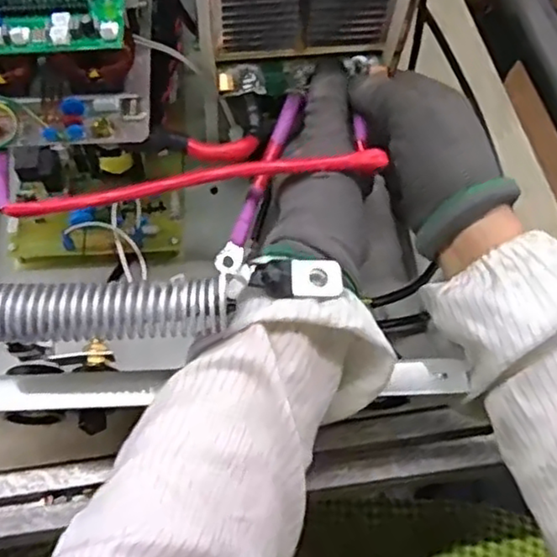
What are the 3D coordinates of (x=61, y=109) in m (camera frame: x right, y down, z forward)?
(-0.133, -0.104, 0.381)

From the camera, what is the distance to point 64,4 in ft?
0.991

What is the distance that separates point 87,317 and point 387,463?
0.242 m

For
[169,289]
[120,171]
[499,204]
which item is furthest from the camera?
[120,171]

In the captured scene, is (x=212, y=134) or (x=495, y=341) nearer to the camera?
(x=495, y=341)

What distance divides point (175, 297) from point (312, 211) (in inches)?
3.72

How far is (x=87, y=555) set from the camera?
0.276 meters

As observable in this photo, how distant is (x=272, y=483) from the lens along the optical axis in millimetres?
321

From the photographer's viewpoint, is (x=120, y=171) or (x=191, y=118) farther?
(x=191, y=118)

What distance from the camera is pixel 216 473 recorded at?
0.302m

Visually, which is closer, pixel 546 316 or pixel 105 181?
pixel 546 316

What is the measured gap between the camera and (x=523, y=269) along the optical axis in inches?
14.34

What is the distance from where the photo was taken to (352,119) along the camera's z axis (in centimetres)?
41.7

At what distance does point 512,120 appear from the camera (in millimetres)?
582

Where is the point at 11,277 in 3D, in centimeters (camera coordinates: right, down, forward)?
(-20.4, -0.1, 48.2)

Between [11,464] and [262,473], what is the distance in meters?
0.218

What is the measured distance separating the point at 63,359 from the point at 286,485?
0.173m

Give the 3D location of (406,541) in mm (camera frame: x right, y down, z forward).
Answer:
(113, 237, 639)

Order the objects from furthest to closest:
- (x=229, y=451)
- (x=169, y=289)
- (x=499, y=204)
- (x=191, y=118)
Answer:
(x=191, y=118)
(x=499, y=204)
(x=169, y=289)
(x=229, y=451)

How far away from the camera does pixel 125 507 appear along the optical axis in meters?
0.291

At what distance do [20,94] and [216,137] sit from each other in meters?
0.170

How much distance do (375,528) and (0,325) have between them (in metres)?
0.438

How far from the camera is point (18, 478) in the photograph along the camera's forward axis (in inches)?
17.36
